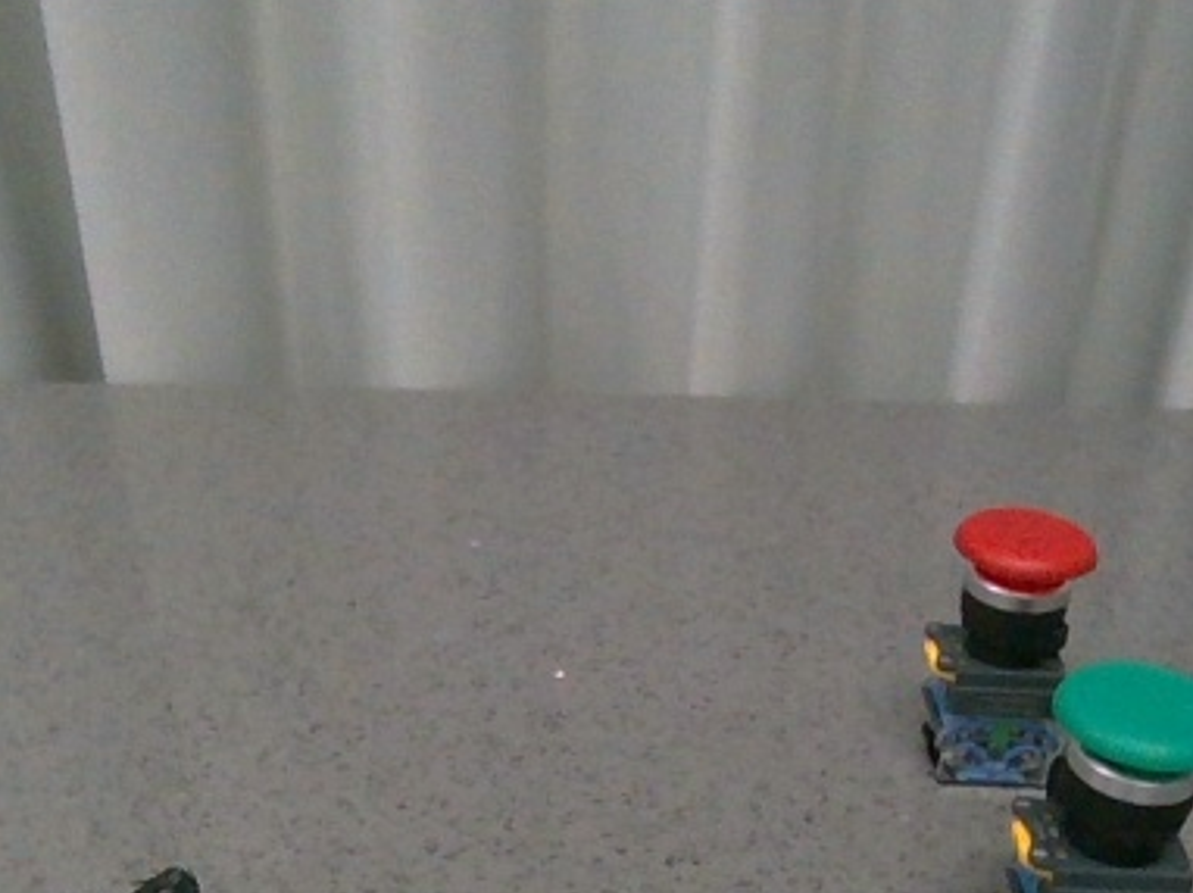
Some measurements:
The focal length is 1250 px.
If the red button located at (1022, 547) were pushed directly away from the centre of the photo, which way would it move in the image, left or right?
=> right
Calling sorted(objects, key=lambda o: o.y) on pixel coordinates with y pointing down, which is first, the red button located at (1022, 547) or the green button located at (1153, 719)?
=> the red button
Suppose someone pokes the green button located at (1153, 719) so it slides right in the picture; does it go away from the centre or toward the centre of the frame?
=> away from the centre
